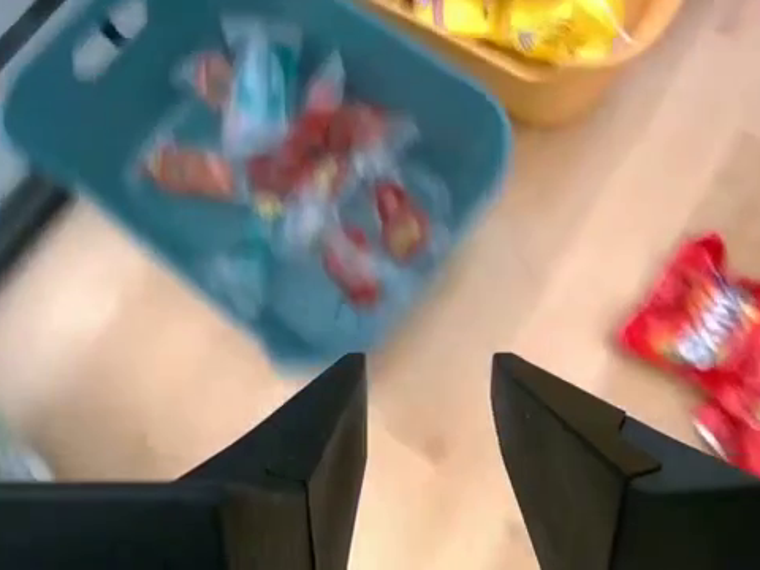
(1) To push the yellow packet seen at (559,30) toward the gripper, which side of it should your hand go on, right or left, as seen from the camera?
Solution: Right.
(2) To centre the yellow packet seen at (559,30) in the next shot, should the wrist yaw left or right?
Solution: Right.
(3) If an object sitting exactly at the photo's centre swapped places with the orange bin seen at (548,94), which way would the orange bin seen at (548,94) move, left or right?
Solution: Left.
